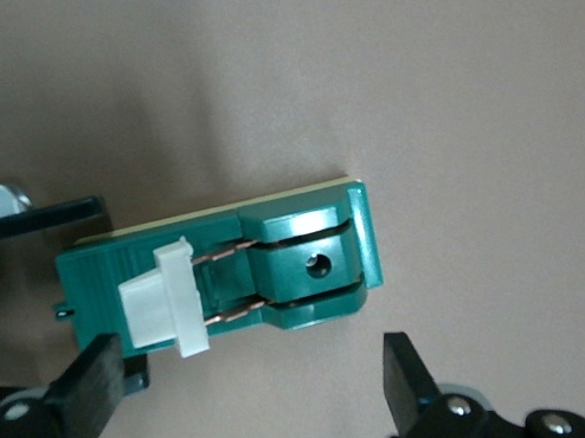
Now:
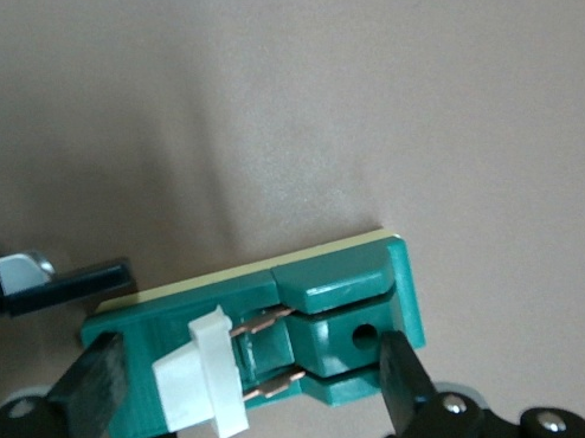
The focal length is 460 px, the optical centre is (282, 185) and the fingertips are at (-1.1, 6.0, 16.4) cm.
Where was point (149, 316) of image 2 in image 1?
[119, 246]
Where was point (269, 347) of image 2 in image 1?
[231, 277]
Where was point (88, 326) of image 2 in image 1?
[62, 254]
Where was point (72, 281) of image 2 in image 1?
[46, 211]
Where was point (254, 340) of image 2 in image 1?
[216, 270]
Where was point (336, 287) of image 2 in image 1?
[293, 217]
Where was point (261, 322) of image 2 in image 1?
[221, 251]
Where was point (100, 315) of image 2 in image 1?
[74, 247]
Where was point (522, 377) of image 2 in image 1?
[482, 321]
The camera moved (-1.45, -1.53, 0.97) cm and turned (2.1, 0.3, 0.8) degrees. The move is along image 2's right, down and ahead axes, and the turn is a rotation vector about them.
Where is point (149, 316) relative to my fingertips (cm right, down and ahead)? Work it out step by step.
Match in image 1: (119, 246)
Lens distortion: small
Corrected for the turn = (119, 246) rotated by (-2.1, -0.3, -0.8) degrees = (116, 266)
Disparity in y = 266 - 316 = -50 px
Pixels from centre = 266 - 185 = 81 px
Depth = (focal length * move down - pixels from centre * move ahead) / disparity = (460 * (-1.53) - 81 * 0.97) / (-50) = (-703.8 - 78.57) / (-50) = -782.37 / (-50) = 15.6 cm
Right of the camera = (x - centre x) * depth / focal length = (149 - 282) * 15.6 / 460 = -4.5 cm
Down from the camera = (y - centre y) * depth / focal length = (316 - 185) * 15.6 / 460 = 4.4 cm
From the fingertips = (right, down, depth) - fingertips = (-4.5, 4.4, 15.6) - (-1.1, 6.0, 16.4) = (-3.4, -1.6, -0.8) cm
Between the fingers? maybe
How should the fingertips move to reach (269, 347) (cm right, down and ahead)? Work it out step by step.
Match in image 1: (231, 277)
Lens distortion: small
Corrected for the turn = (231, 277) rotated by (-2.1, -0.3, -0.8) degrees = (230, 295)
Disparity in y = 295 - 347 = -52 px
Pixels from centre = 295 - 185 = 110 px
Depth = (focal length * move down - pixels from centre * move ahead) / disparity = (460 * (-1.53) - 110 * 0.97) / (-52) = (-703.8 - 106.7) / (-52) = -810.5 / (-52) = 15.6 cm
Right of the camera = (x - centre x) * depth / focal length = (269 - 282) * 15.6 / 460 = -0.4 cm
Down from the camera = (y - centre y) * depth / focal length = (347 - 185) * 15.6 / 460 = 5.5 cm
From the fingertips = (right, down, depth) - fingertips = (-0.4, 5.5, 15.6) - (-1.1, 6.0, 16.4) = (0.7, -0.5, -0.8) cm
Between the fingers? yes
